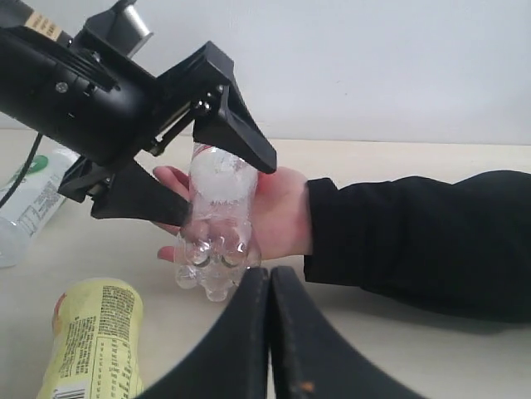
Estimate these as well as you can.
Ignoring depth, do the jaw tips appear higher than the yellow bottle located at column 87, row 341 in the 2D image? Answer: yes
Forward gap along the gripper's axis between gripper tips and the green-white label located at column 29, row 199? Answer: ~29.7 centimeters
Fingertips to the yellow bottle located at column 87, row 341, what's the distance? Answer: ~19.7 centimeters
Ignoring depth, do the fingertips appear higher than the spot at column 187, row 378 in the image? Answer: yes
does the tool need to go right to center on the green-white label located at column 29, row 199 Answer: no
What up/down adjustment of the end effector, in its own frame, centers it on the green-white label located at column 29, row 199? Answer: 9.1 centimeters down
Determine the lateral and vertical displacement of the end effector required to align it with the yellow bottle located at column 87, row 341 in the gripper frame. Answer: 11.4 centimeters left / 11.4 centimeters down
